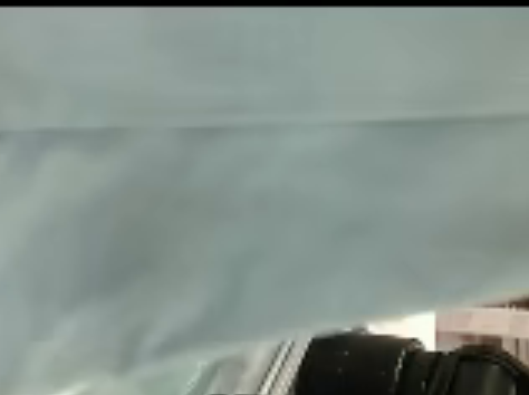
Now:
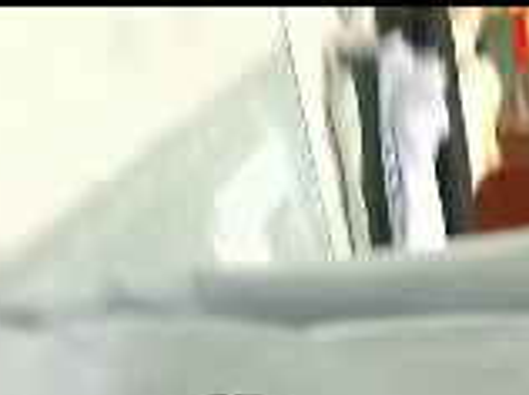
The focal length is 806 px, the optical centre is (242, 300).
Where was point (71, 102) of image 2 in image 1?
out of view
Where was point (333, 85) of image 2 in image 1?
out of view
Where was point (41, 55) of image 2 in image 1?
out of view
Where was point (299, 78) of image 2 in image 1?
out of view
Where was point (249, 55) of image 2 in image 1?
out of view
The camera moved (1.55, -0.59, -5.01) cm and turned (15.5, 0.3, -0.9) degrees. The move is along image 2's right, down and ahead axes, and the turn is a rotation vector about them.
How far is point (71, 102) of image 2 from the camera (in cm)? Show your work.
In image 1: out of view, so can't triangulate
Depth ≈ 40.9 cm
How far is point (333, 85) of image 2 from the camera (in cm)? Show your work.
In image 1: out of view, so can't triangulate
Depth ≈ 72.5 cm
